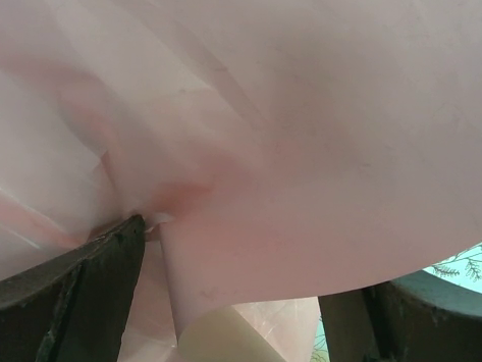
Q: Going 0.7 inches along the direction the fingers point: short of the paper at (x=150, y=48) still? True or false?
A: true
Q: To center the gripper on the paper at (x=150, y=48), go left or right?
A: left
